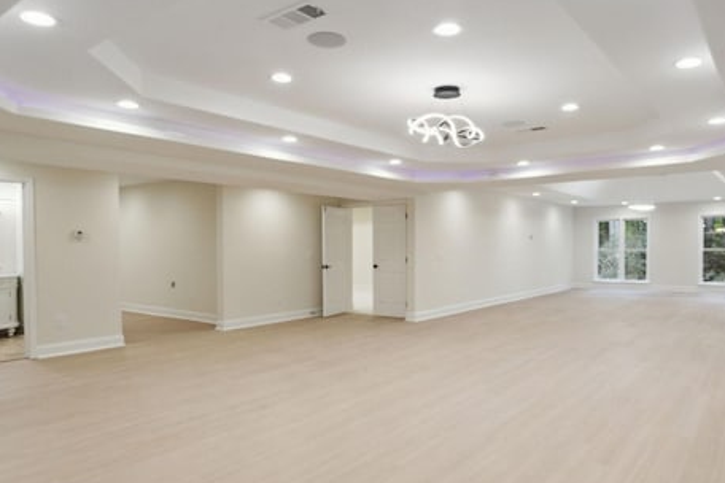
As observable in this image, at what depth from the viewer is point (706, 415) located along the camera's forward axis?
148 inches

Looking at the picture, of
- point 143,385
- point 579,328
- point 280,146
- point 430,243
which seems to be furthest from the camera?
point 430,243

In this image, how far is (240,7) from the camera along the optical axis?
3122 mm

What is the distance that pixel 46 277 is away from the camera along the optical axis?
6.51m

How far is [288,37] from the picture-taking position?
11.6 ft

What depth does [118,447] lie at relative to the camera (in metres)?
3.53

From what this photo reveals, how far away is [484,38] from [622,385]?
3391 mm

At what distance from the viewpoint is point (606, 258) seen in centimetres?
1463

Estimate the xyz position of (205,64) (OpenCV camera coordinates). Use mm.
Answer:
(-1184, -1355, 4094)

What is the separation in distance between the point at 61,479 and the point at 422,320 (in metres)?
6.59

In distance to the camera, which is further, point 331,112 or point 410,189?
point 410,189

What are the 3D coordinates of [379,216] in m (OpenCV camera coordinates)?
(0.34, -0.46, 9.76)

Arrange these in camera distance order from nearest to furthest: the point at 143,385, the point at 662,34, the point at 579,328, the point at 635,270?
the point at 662,34 < the point at 143,385 < the point at 579,328 < the point at 635,270

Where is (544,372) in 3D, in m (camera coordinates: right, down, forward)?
(1.91, 1.37, 5.19)

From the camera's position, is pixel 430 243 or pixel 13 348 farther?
pixel 430 243

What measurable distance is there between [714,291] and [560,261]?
3922mm

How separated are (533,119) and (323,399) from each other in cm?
370

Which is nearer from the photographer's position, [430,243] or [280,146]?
[280,146]

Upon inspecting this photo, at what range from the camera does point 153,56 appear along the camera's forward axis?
394cm

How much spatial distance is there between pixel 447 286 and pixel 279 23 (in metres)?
7.18

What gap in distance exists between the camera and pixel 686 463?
2.95 meters

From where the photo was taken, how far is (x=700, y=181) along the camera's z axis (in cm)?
1050

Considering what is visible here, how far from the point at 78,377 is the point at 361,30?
446 centimetres
